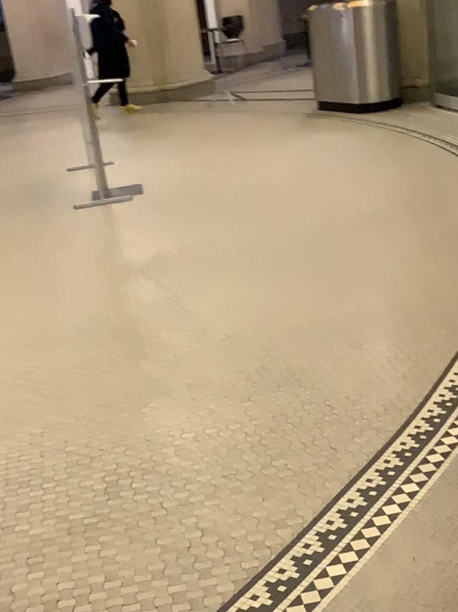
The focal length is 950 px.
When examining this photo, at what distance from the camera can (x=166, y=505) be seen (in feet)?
9.00

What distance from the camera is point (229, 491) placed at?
109 inches

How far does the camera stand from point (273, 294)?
449 centimetres

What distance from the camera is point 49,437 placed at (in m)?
3.29

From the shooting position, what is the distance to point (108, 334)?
4.27 m

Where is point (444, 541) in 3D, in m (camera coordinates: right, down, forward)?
(0.55, 0.60, 2.39)

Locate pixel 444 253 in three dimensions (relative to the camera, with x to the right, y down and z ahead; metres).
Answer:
(1.06, -0.25, 4.75)

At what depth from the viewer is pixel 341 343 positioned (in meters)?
3.80

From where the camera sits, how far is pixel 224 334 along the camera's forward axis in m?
4.08

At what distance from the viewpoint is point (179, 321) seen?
4315 millimetres

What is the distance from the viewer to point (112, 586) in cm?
238
